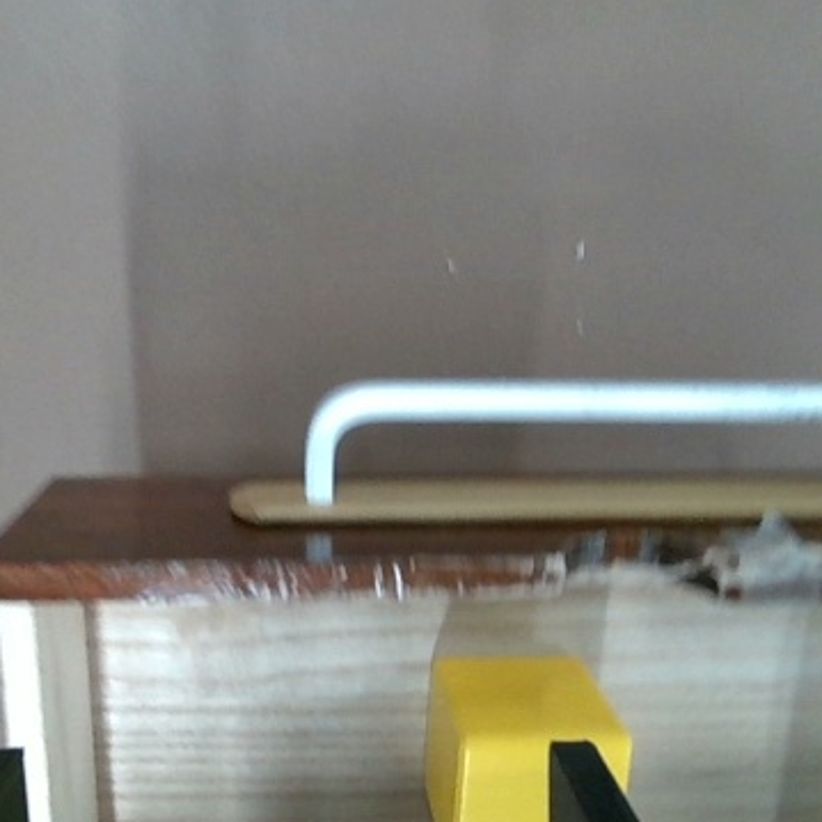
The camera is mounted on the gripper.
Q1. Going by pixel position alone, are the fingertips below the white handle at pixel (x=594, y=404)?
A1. Yes.

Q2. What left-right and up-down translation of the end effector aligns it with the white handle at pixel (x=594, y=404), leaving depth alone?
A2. 7.7 cm right, then 6.0 cm up.

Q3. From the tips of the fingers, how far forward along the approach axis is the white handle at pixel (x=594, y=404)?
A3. 7.8 cm.

